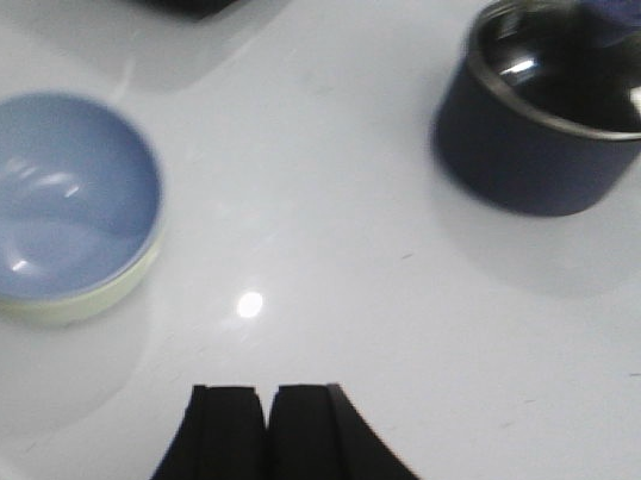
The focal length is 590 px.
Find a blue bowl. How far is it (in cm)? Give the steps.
Pixel: (43, 191)
Endpoints: (44, 93), (44, 319)
Span in the image = 319 − 93 = 226 px
True span ≈ 14.2 cm
Distance = focal length × true span ÷ span in the image = 590 × 14.2 ÷ 226 = 37.1 cm
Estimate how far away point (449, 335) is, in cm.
40.4
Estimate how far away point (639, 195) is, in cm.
50.5
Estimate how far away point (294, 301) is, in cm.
40.8
